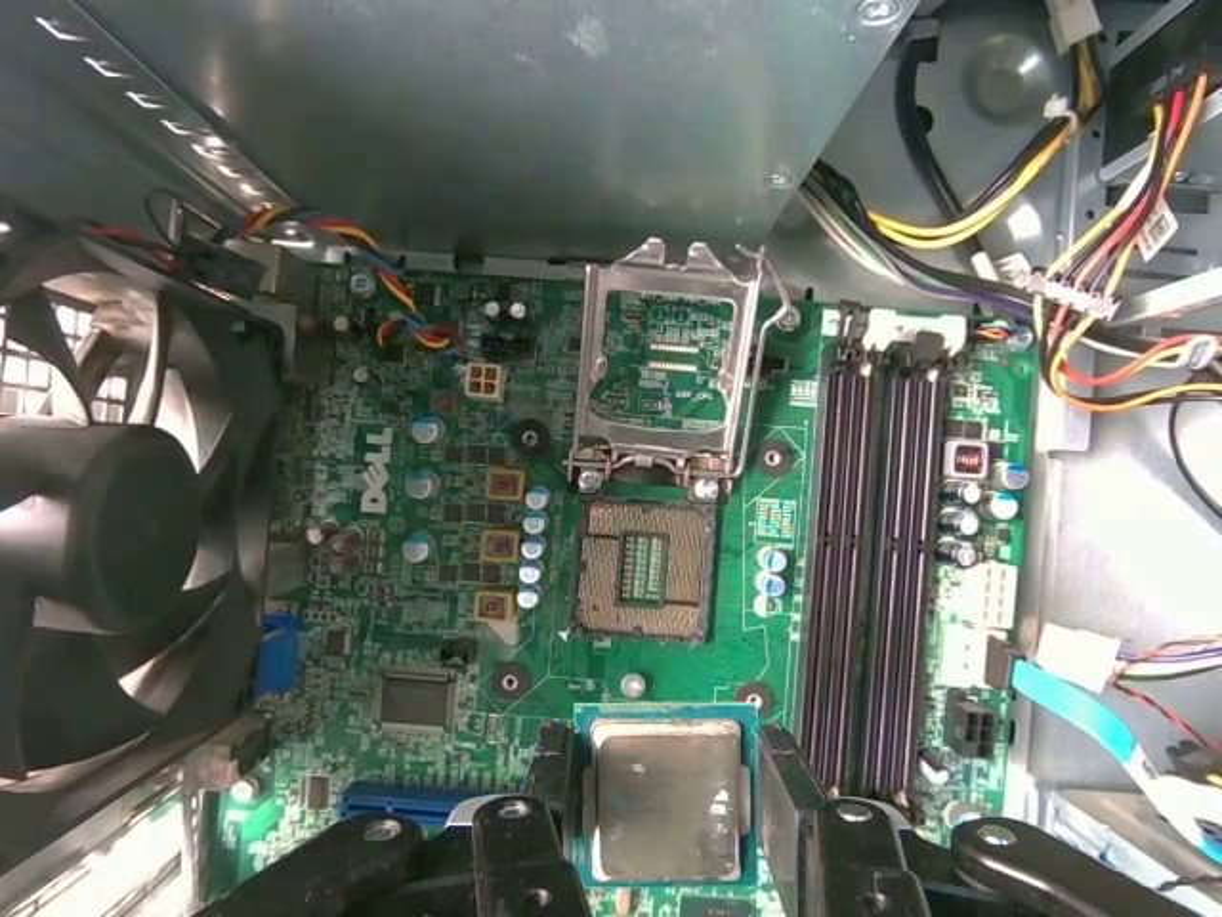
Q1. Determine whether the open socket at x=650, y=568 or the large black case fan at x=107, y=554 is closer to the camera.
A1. The closer one is the large black case fan.

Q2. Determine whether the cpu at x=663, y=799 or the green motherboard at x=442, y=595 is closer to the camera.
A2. The closer one is the cpu.

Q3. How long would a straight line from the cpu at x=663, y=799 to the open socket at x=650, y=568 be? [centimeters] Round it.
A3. Roughly 9 centimeters.

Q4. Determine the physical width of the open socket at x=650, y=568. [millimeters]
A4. 40 millimeters, roughly.

